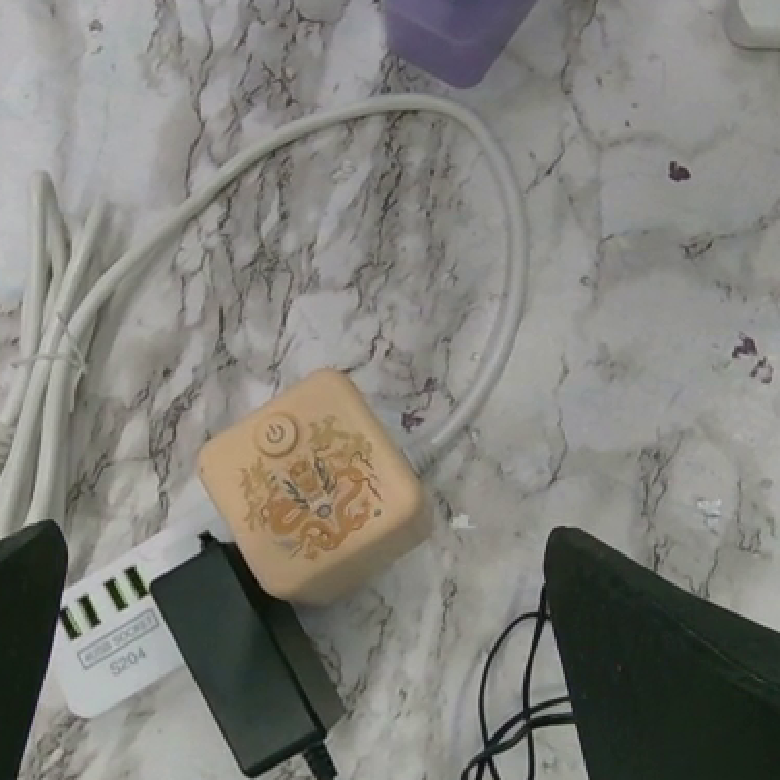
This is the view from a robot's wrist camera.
Along the camera's left-right direction, which way would the white power strip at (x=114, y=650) have to move to get farther from the black adapter: left or right?
Answer: left
Using pixel coordinates with the origin at the top-left corner, does the white power strip have a larger x value than the black adapter?
Answer: no
